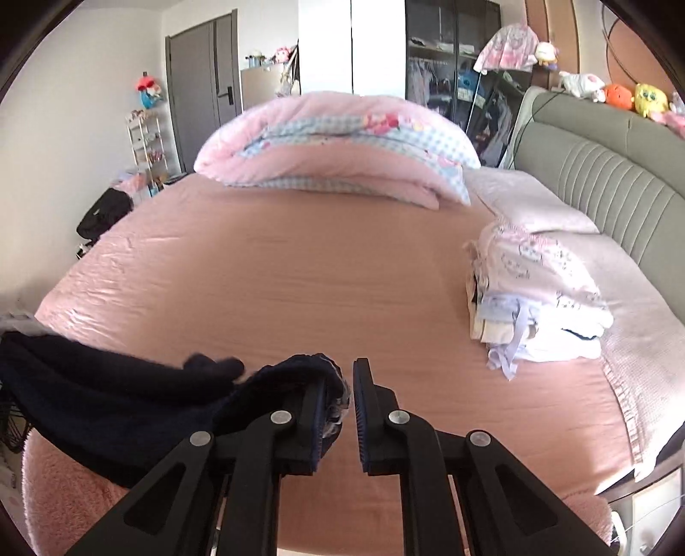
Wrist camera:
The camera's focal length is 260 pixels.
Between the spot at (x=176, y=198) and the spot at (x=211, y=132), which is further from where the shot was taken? Of the spot at (x=211, y=132) and the spot at (x=176, y=198), the one farther from the camera is the spot at (x=211, y=132).
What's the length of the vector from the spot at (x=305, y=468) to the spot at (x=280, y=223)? As the crow flies, the spot at (x=305, y=468) to the spot at (x=280, y=223) is 66.9 cm.
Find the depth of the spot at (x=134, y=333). The estimated depth of the spot at (x=134, y=333) from the camera is 37.2 cm.
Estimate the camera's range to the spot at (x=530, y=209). The spot at (x=530, y=209) is at a depth of 65.0 cm.
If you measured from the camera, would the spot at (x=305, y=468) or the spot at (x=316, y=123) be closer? Of the spot at (x=305, y=468) and the spot at (x=316, y=123), the one in front from the camera's view is the spot at (x=305, y=468).
